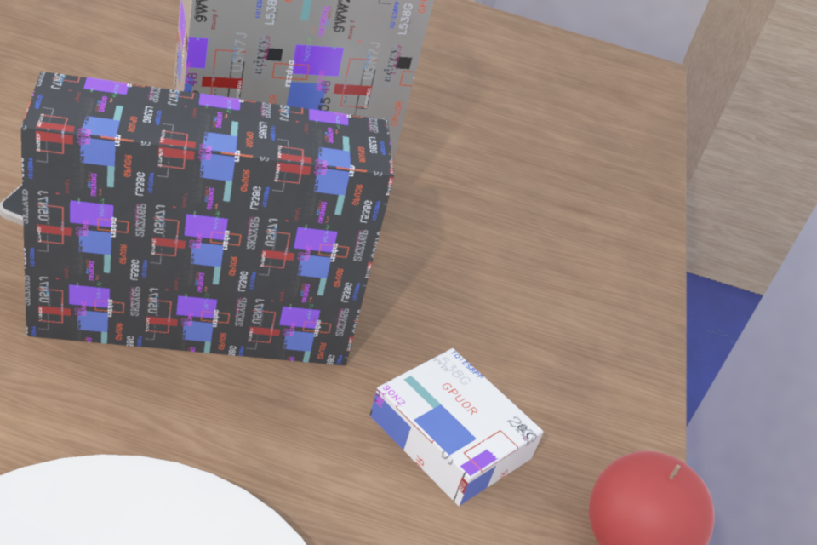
How far away from the viewer does the box seen at [198, 220] sit?
[a] 1164 mm
[b] 617 mm
b
Does the camera see the surface at [493, 31] at a greater distance than the surface at [126, 176]?
[a] No
[b] Yes
b
Is it the case that the surface at [440, 220] lies farther from the camera than the surface at [39, 306]?
[a] No
[b] Yes
b
What's the depth of the surface at [804, 57] in this frame?
[a] 1784 mm
[b] 3728 mm
a
